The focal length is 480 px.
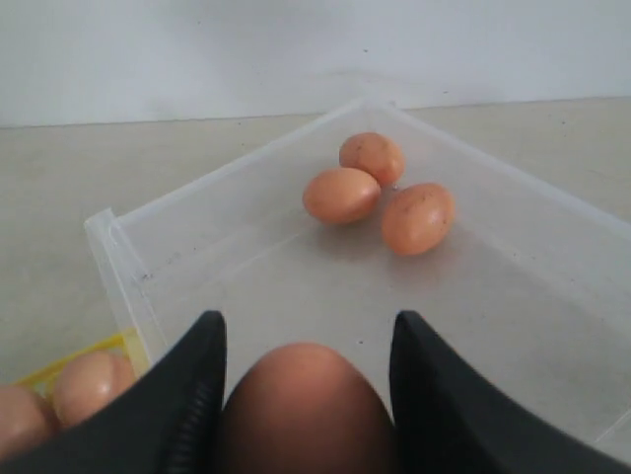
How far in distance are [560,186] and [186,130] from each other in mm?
397

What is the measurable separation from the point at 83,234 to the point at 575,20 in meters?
0.46

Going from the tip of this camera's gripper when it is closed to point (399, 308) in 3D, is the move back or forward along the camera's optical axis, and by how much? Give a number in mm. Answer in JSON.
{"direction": "forward", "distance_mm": 192}

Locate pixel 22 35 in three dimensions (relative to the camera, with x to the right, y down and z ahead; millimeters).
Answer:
(-337, -210, 567)

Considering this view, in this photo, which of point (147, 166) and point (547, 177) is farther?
point (147, 166)

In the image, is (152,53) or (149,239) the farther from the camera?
(152,53)

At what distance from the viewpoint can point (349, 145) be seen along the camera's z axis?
38.8 centimetres

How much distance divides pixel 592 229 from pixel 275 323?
8.55 inches

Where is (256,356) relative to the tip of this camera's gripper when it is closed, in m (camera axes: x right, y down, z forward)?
(-0.036, 0.058, 0.192)

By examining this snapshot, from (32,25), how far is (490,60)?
1.618 ft

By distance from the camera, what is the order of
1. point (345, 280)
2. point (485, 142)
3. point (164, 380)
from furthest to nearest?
point (485, 142), point (345, 280), point (164, 380)

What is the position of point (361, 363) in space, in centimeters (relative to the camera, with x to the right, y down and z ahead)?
(2.8, 8.7, 28.9)

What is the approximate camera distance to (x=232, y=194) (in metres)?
0.39

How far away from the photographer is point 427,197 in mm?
319

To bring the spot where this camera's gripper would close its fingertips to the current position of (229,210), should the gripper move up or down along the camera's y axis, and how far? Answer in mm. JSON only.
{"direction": "up", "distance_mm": 37}

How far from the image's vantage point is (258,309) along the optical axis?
34.1cm

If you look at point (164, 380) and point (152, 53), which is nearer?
point (164, 380)

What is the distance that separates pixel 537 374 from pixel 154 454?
0.25m

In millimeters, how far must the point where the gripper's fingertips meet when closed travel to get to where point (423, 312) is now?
200

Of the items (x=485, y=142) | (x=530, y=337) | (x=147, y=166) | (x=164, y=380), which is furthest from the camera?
(x=147, y=166)

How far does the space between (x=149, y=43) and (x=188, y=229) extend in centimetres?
25.3

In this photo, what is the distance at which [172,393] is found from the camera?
0.251 feet

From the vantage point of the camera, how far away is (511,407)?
7.1 cm

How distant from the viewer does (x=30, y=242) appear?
0.48m

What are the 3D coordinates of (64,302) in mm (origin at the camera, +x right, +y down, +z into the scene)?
(-204, 70, 401)

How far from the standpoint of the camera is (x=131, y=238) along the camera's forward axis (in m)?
0.36

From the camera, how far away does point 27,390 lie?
26.1cm
